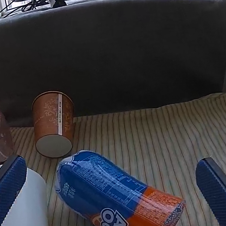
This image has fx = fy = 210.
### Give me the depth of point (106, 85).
0.376 meters

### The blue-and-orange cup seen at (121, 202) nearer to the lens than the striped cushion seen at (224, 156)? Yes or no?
yes

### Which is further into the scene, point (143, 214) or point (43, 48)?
point (43, 48)

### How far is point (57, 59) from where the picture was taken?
0.346 meters

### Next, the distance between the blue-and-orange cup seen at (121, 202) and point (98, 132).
0.177 meters

